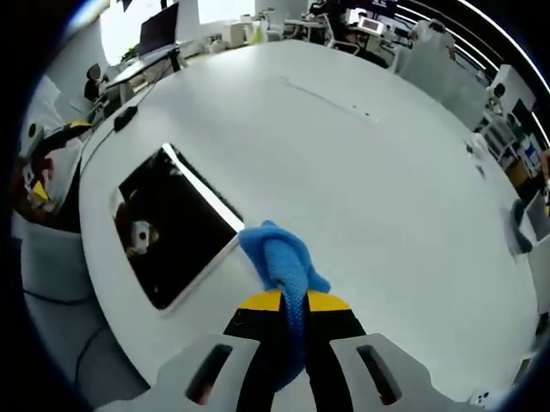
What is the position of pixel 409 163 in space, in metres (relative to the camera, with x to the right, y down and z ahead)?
(0.224, -0.086, 0.267)

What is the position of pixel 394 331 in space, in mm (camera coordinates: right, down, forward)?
(126, 142, 150)

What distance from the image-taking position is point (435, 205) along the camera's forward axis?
0.230 meters

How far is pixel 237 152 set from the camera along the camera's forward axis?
254 millimetres

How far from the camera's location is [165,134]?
0.278m

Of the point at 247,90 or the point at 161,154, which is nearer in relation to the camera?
the point at 161,154

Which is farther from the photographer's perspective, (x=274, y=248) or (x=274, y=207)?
(x=274, y=207)

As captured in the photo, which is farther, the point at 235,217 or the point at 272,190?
the point at 272,190

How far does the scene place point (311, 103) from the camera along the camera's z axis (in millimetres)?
327

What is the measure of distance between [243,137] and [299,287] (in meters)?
0.246

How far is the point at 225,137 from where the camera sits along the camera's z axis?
26.9 centimetres

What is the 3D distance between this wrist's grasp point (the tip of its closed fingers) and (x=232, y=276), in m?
0.085

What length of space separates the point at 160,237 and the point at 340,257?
0.217m

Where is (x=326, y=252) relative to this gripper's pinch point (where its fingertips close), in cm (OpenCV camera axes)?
(3.4, -0.9, 6.5)

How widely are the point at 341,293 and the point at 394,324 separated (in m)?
0.084

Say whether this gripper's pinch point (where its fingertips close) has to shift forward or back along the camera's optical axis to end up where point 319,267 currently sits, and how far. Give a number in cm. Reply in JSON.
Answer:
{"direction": "forward", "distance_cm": 5.8}

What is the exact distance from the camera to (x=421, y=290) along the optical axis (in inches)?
6.73

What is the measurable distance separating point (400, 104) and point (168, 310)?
670 mm

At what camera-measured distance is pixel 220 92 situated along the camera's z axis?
0.348 m

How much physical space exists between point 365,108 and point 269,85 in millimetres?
234

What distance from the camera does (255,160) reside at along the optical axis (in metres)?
0.248

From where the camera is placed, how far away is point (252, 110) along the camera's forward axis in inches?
12.10

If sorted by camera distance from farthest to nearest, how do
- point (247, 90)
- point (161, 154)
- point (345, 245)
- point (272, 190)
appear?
point (247, 90) → point (161, 154) → point (272, 190) → point (345, 245)

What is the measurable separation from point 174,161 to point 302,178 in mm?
201

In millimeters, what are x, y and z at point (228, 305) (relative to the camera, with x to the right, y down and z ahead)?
(-60, 98, 162)

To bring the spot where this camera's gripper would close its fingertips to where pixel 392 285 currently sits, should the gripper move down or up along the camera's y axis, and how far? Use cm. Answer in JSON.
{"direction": "down", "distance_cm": 3.3}

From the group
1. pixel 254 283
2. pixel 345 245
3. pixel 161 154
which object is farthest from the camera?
pixel 161 154
